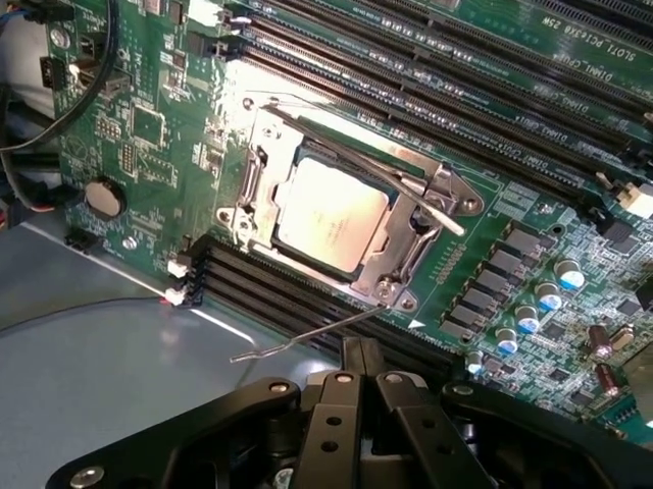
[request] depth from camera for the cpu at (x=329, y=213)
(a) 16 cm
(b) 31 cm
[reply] a
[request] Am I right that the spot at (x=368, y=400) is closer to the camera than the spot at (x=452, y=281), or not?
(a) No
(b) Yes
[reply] b
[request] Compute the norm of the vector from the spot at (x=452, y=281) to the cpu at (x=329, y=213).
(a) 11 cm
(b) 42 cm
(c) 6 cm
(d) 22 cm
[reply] c
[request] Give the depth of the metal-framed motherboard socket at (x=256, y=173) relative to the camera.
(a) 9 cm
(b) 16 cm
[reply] b
